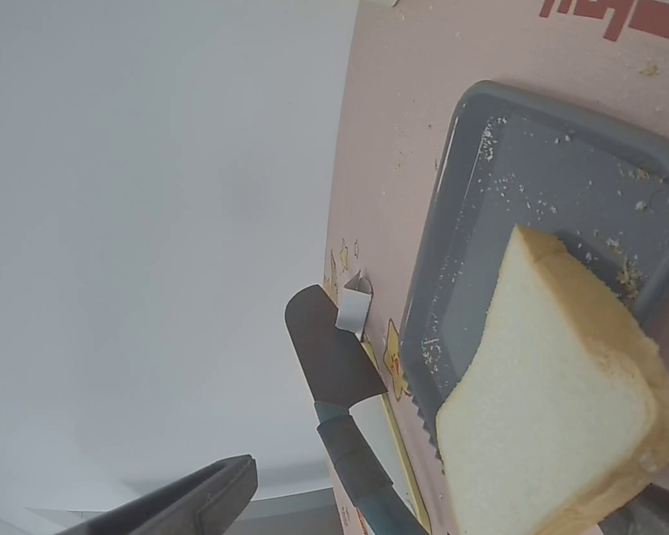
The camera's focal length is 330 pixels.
the spot at (544, 401) distance from lens:
6.2 cm
the spot at (521, 77) distance from lens:
10.2 cm
the spot at (530, 160) distance from lens:
9.6 cm
the spot at (190, 34) distance from lens:
34.8 cm
the spot at (521, 520) distance from lens:
5.9 cm
the spot at (340, 12) distance from lens:
35.0 cm
the spot at (617, 140) observed depth:
5.7 cm
est. distance the spot at (530, 160) to the spot at (617, 140):
4.0 cm
